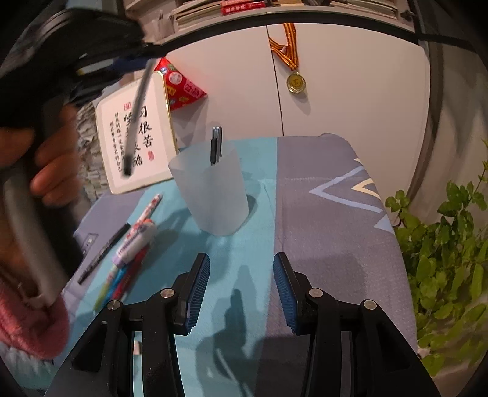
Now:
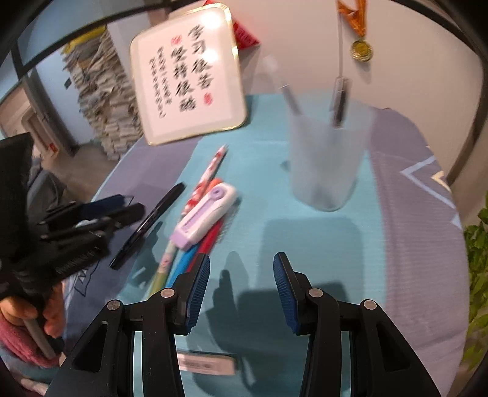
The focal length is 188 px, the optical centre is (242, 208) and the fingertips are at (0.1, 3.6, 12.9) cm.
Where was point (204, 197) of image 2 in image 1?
[136, 231]
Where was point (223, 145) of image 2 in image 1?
[158, 193]
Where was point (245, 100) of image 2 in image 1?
[177, 154]
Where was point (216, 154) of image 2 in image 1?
[152, 201]
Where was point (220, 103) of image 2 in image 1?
[159, 158]
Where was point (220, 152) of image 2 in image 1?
[155, 199]
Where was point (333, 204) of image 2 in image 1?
[226, 230]
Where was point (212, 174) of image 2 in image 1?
[147, 216]
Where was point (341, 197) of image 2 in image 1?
[235, 223]
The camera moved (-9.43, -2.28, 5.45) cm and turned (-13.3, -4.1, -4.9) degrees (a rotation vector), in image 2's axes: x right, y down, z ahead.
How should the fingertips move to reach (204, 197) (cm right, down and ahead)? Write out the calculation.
Same point in image 1: (136, 231)
Lens distortion: too large to triangulate
Estimated depth ≈ 18.1 cm
Right of the camera = (x - centre x) * depth / focal length = (204 - 242) * 18.1 / 188 = -3.7 cm
Down from the camera = (y - centre y) * depth / focal length = (197 - 208) * 18.1 / 188 = -1.1 cm
From the fingertips = (right, down, depth) - fingertips = (-3.7, -1.1, 18.1) - (0.1, 3.6, 12.9) = (-3.8, -4.7, 5.2) cm
If I closed now, would that point be between the fingertips? no
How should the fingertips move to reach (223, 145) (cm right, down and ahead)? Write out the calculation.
Same point in image 1: (158, 193)
Lens distortion: too large to triangulate
Estimated depth ≈ 25.4 cm
Right of the camera ≈ -2.7 cm
Down from the camera ≈ -8.8 cm
From the fingertips = (right, down, depth) - fingertips = (-2.7, -8.8, 25.4) - (0.1, 3.6, 12.9) = (-2.8, -12.4, 12.5) cm
If I closed now, would that point be between the fingertips? no
